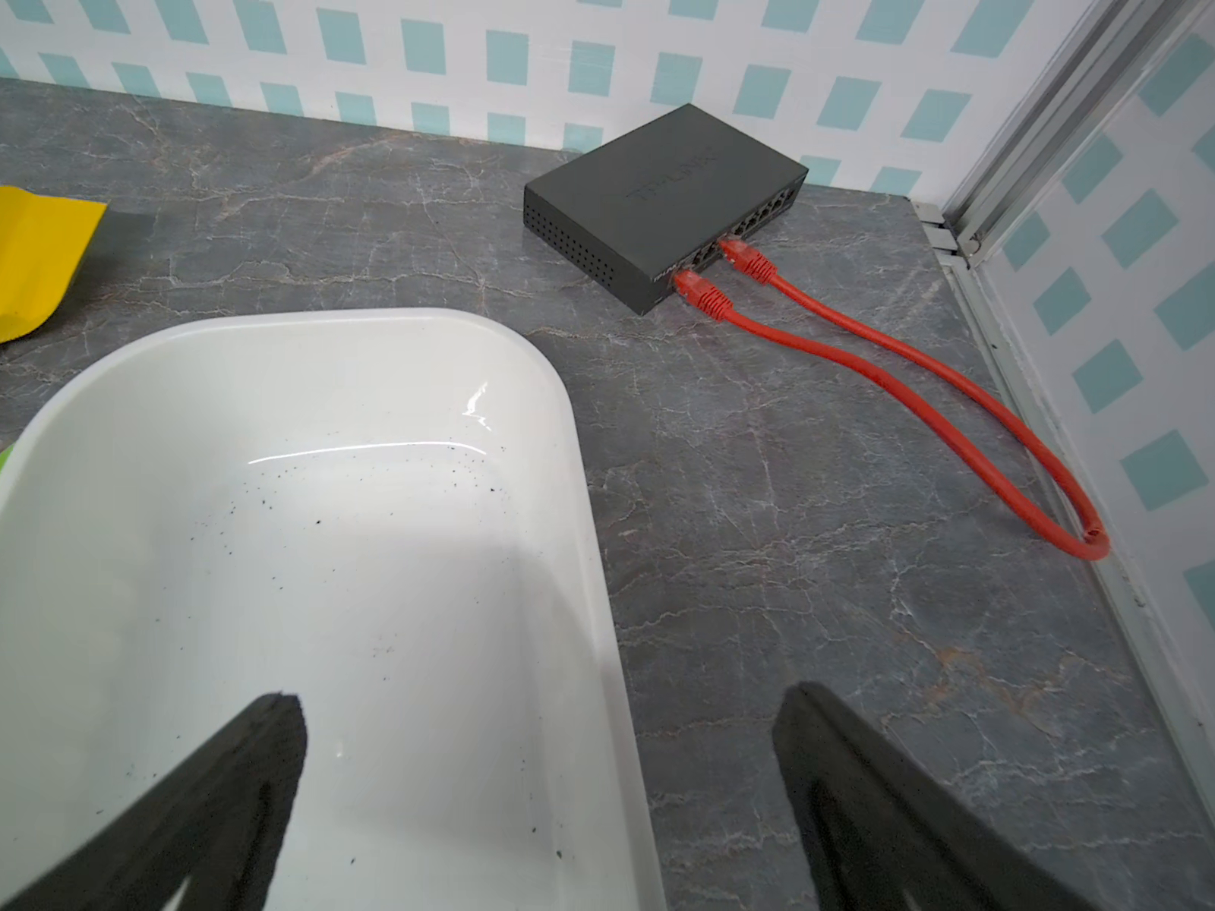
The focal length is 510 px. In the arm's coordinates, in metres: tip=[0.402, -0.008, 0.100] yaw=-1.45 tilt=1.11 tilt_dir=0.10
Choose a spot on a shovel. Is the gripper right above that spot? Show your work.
Shovel: pixel (11, 260)
Going straight down, the gripper lands at: (525, 782)
Gap right in the picture ≈ -0.273 m
Gap up in the picture ≈ 0.207 m
Picture right, in the arm's axes = (cos(yaw), sin(yaw)) = (cos(-1.45), sin(-1.45)) = (0.121, -0.993)
Picture up, in the arm's axes = (-sin(yaw), cos(yaw)) = (0.993, 0.121)
Move = gap right × picture right + gap up × picture up = -0.273 × (0.121, -0.993) + 0.207 × (0.993, 0.121) = (0.173, 0.296) m
New position = tip + move = (0.402, -0.008) + (0.173, 0.296) = (0.575, 0.288) m
Distance to move = √(0.173² + 0.296²) = 0.343 m
Lined up (within 0.02 m)? 0.343 ≥ 0.02, so no
